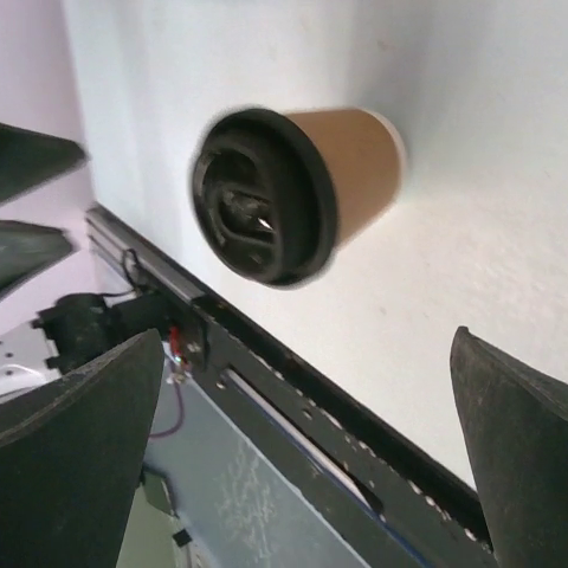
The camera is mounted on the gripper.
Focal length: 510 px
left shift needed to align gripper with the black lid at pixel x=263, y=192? Yep
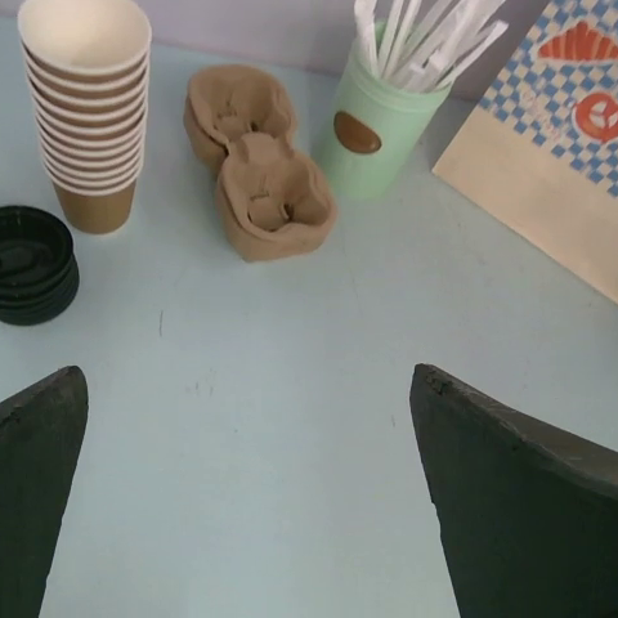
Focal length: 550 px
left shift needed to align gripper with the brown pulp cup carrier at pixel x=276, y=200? Nope
